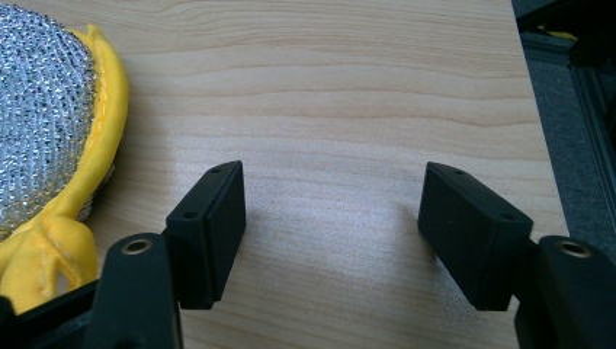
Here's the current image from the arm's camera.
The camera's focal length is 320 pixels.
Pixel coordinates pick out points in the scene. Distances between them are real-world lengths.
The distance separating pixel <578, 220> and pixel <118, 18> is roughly 97.7 centimetres.
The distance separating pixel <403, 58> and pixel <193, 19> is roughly 10.6 centimetres.
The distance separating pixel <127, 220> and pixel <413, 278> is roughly 9.8 centimetres.
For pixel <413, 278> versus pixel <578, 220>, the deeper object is pixel <578, 220>.
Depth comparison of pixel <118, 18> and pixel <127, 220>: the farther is pixel <118, 18>.
